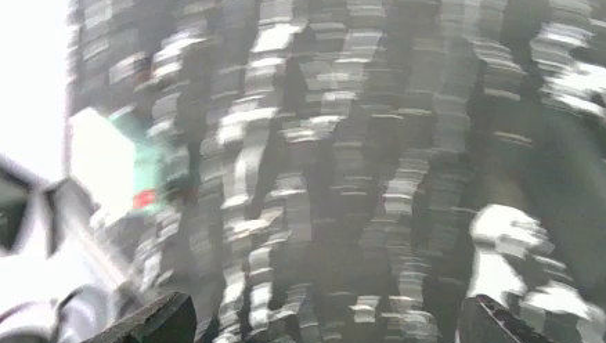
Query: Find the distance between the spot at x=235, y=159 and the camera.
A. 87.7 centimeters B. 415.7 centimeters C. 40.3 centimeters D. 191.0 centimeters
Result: C
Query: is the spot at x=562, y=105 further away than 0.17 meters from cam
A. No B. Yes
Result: B
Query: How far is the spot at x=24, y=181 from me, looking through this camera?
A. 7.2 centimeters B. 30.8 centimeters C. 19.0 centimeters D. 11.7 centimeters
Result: C
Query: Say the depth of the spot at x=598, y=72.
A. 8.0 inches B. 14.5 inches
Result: A
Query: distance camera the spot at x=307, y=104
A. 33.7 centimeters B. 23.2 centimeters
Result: A
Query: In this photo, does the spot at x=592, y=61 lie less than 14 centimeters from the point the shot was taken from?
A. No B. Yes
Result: A
